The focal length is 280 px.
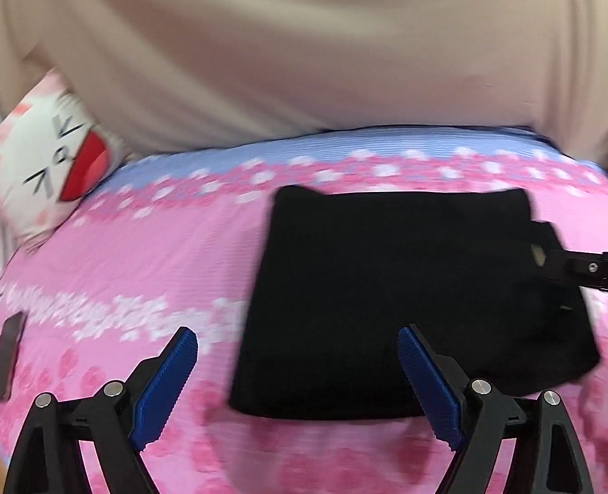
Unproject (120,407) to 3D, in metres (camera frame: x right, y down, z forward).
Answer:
(-0.053, 0.046, 0.058)

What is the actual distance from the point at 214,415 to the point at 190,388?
0.033 m

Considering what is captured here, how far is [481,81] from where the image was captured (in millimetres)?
331

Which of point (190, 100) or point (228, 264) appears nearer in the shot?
point (228, 264)

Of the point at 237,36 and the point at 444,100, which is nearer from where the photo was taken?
the point at 237,36

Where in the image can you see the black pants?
(397, 295)

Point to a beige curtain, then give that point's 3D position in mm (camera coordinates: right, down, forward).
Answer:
(297, 41), at (-7, -292, 321)

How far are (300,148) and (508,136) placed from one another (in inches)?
17.21

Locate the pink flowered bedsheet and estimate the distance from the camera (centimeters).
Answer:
[152,259], 32.3 centimeters

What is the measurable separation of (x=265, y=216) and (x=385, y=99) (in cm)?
27.8

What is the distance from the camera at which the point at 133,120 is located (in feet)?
1.593

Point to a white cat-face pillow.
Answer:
[48,164]

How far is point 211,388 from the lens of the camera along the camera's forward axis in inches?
7.66

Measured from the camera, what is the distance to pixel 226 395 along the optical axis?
0.620ft

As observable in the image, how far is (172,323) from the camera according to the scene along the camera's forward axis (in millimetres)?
246

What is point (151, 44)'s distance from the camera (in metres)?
0.338

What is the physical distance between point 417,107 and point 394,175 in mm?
146

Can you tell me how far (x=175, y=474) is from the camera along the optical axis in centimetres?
13.9

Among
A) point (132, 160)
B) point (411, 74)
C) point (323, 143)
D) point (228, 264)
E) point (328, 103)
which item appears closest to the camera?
point (228, 264)

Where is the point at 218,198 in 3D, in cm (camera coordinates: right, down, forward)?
(-12.8, -7.4, 40.5)

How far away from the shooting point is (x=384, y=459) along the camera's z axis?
141 mm
